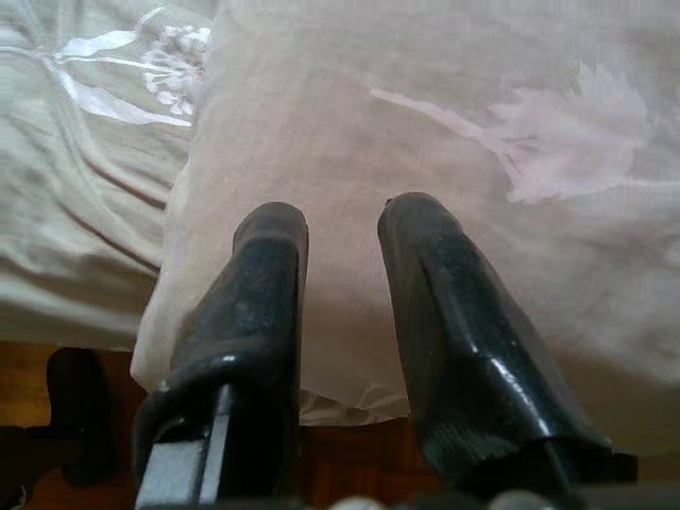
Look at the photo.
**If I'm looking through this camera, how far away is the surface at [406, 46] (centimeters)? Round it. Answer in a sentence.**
The distance between the lens and the surface at [406, 46] is 19 cm.

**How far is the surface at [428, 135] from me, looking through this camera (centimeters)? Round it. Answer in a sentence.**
In this image, the depth of the surface at [428, 135] is roughly 19 cm.

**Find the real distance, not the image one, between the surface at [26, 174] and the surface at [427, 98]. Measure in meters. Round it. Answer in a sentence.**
In the real scene, the surface at [26, 174] and the surface at [427, 98] are separated by 0.22 m, point to point.

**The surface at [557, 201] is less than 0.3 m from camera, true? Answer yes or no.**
Yes

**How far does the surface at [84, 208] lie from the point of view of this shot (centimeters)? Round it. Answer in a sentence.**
The estimated depth of the surface at [84, 208] from the camera is 23 cm.

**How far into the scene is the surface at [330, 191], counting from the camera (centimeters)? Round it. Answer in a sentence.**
The surface at [330, 191] appears at a camera distance of 18 cm.

